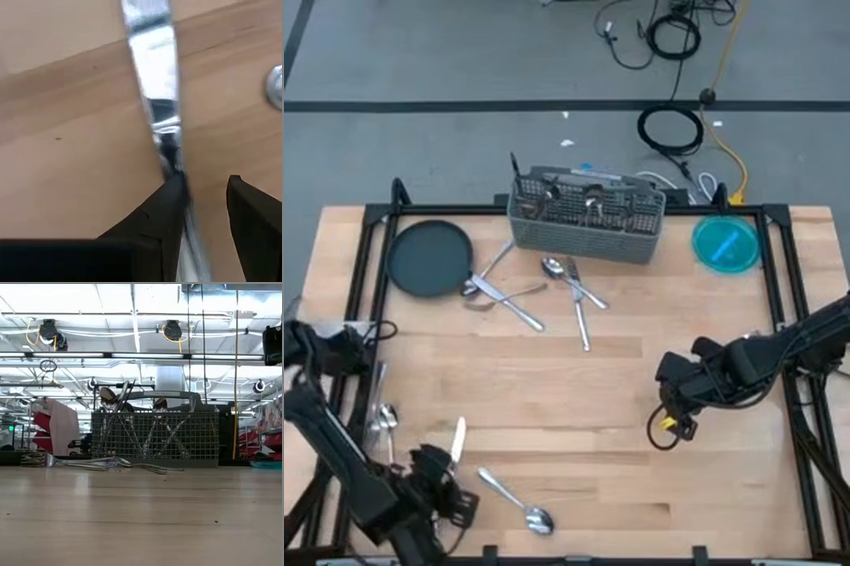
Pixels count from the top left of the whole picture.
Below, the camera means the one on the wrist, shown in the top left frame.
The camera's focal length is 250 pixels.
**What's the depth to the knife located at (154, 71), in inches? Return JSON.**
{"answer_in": 4.3}

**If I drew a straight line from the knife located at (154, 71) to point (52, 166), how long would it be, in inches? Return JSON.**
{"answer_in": 2.4}

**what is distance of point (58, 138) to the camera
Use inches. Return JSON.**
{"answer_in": 4.5}

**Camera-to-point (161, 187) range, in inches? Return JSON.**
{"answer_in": 3.6}

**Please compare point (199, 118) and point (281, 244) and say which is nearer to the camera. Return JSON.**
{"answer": "point (281, 244)"}

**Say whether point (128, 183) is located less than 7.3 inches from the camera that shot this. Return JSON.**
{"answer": true}

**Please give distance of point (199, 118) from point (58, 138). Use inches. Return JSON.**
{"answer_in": 2.4}

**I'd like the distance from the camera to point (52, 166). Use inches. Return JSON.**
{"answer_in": 4.6}

